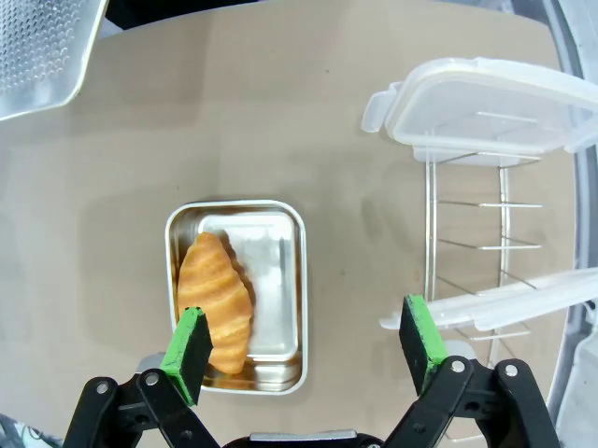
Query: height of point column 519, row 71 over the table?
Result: Relative to the table, the height of point column 519, row 71 is 16.9 cm.
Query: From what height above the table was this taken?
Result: The lens's height over the table is 34.0 cm.
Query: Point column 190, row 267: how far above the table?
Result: Point column 190, row 267 is 5.1 cm above the table.
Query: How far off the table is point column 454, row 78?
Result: Relative to the table, the height of point column 454, row 78 is 14.9 cm.
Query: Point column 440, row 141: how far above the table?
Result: Relative to the table, the height of point column 440, row 141 is 2.9 cm.
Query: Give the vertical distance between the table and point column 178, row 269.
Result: Relative to the table, the height of point column 178, row 269 is 4.4 cm.
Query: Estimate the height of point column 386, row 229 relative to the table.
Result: Relative to the table, the height of point column 386, row 229 is 0.0 cm.
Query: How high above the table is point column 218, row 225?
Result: Relative to the table, the height of point column 218, row 225 is 0.0 cm.
